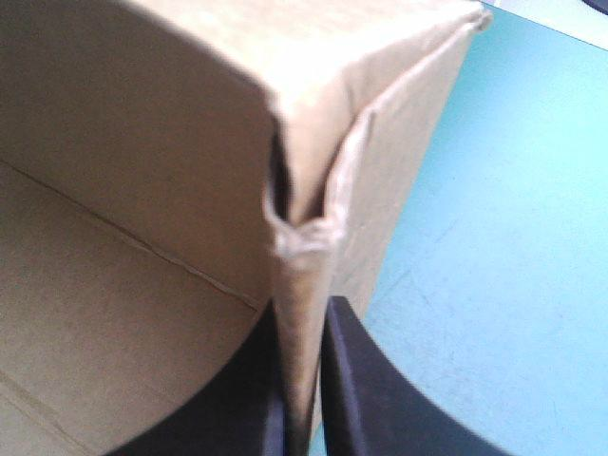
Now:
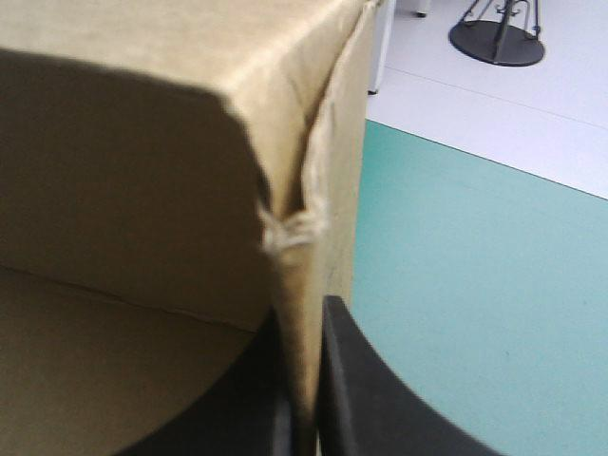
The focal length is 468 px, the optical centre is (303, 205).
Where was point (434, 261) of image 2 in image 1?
out of view
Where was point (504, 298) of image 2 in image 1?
out of view
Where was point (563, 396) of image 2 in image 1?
out of view
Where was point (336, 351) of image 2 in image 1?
on the gripper
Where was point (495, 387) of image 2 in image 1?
out of view
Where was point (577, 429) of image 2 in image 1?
out of view
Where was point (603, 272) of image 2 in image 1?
out of view
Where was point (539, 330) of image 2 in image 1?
out of view
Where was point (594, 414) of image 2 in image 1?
out of view
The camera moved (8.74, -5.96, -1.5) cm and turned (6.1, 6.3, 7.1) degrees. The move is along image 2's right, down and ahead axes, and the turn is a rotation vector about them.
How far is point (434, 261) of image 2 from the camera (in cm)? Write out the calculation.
In image 1: out of view, so can't triangulate
Depth by eye ≈ 39.9 cm
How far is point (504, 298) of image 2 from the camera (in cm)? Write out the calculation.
In image 1: out of view, so can't triangulate
Depth by eye ≈ 37.6 cm
